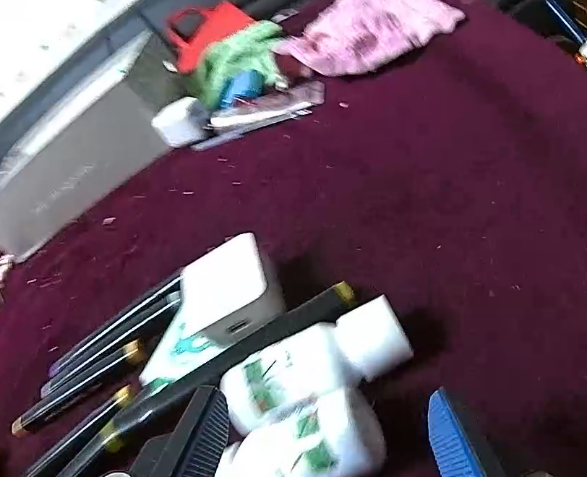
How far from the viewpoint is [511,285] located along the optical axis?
0.179 metres

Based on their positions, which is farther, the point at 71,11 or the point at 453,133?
the point at 71,11

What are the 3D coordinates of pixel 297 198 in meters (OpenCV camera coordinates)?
(0.002, -0.026, 0.293)

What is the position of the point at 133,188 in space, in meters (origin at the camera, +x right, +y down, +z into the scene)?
(-0.166, -0.054, 0.442)

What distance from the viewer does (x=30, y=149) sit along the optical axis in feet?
1.890

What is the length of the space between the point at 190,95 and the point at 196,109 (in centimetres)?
10.7

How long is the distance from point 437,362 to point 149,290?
19.5 centimetres

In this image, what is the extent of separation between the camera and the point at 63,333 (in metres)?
0.347

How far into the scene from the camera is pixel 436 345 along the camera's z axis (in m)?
0.181

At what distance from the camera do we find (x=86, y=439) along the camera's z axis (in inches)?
9.38

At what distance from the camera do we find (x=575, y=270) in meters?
0.165

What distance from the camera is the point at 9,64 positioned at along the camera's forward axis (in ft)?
4.596

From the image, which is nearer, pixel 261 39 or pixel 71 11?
pixel 261 39

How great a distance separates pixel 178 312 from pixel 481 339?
17.9 cm

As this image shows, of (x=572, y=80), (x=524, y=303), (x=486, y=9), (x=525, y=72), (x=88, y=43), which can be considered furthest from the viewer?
(x=88, y=43)

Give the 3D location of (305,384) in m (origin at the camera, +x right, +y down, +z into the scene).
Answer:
(0.004, 0.055, 0.164)

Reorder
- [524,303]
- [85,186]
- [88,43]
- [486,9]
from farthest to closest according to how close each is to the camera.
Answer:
[88,43], [85,186], [486,9], [524,303]

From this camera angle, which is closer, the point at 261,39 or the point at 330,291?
the point at 330,291

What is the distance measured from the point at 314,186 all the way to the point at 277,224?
0.114 feet

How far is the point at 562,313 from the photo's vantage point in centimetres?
15.8

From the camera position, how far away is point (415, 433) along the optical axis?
160 mm

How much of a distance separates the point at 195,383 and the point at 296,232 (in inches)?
4.45

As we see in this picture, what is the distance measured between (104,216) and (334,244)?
0.961 feet
